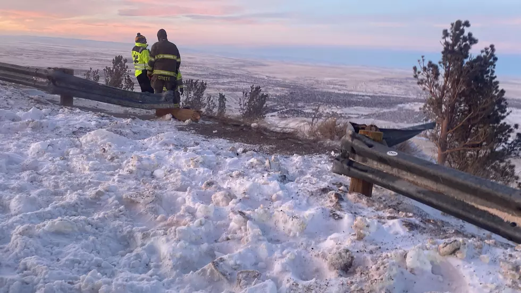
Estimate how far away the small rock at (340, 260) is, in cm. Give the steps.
Opposite edges: (327, 259), (354, 259)
Real size ≈ 19.0 cm
Apparent size = 354 - 327 = 27 px
Focal length ≈ 410 px
Distance from the camera = focal length × real size / apparent size = 410 × 19.0 / 27 = 288.5 cm
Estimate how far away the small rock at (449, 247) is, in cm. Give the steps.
Opposite edges: (438, 250), (461, 244)
Real size ≈ 16.4 cm
Apparent size = √((461 - 438)² + (250 - 244)²) = 24 px
Distance from the camera = focal length × real size / apparent size = 410 × 16.4 / 24 = 280.2 cm
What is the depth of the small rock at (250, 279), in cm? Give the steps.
Opposite edges: (236, 275), (260, 275)
Real size ≈ 16.0 cm
Apparent size = 260 - 236 = 24 px
Distance from the camera = focal length × real size / apparent size = 410 × 16.0 / 24 = 273.3 cm
